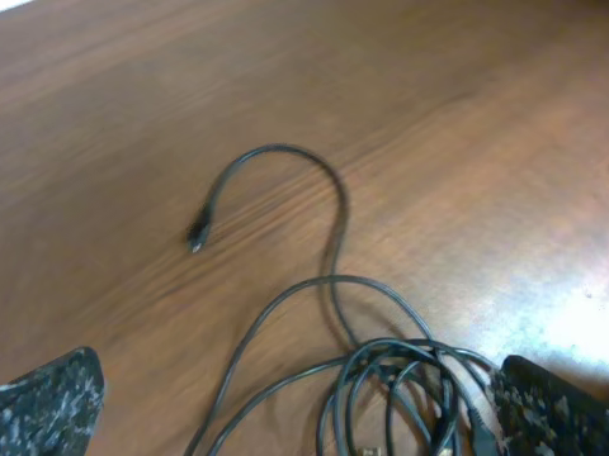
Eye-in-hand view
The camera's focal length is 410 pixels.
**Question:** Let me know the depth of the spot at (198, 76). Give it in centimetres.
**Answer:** Maybe 47.3 cm.

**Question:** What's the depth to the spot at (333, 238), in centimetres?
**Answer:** Around 39.6 cm.

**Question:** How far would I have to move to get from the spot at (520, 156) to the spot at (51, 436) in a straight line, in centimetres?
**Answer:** 50.2 cm

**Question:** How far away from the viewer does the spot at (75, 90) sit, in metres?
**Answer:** The depth is 0.447 m.

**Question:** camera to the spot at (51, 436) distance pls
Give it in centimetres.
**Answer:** 7.7 cm.

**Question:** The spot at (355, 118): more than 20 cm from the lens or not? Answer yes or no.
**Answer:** Yes

